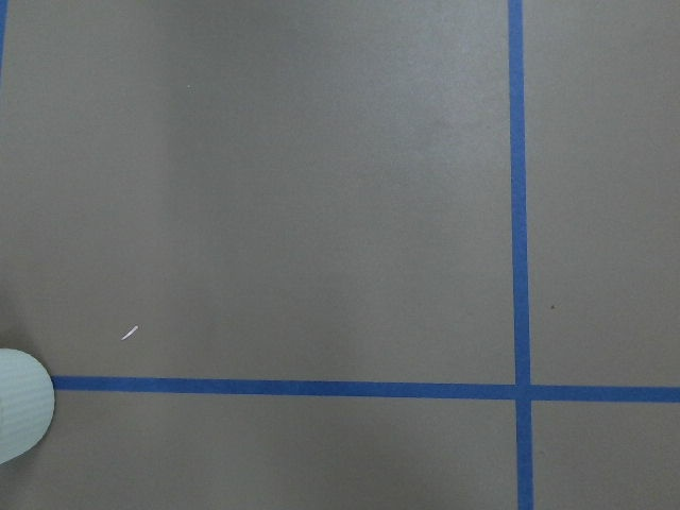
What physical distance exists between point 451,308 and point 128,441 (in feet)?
0.80

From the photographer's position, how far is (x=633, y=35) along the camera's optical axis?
0.35 metres

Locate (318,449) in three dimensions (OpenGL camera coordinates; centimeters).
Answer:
(-1.5, -13.4, -33.4)

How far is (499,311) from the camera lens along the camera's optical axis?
33.5 cm

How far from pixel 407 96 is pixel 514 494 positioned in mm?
283

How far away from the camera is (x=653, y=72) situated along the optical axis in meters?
0.34

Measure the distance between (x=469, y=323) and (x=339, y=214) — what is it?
118 millimetres

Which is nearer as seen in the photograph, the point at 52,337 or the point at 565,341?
the point at 565,341

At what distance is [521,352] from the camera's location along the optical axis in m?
0.33

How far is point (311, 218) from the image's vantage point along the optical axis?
351mm

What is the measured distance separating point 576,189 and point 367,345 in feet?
0.59

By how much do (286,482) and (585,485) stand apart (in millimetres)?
198

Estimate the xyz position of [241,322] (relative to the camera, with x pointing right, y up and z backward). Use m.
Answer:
(-0.070, -0.049, -0.347)

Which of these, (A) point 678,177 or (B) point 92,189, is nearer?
(A) point 678,177

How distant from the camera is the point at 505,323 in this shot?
1.095 feet

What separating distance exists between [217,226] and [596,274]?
26.6cm

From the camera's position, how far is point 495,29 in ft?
1.17

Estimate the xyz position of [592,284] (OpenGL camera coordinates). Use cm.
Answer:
(17.1, -2.1, -33.2)

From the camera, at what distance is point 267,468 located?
0.34 meters

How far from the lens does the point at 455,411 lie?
0.33 m
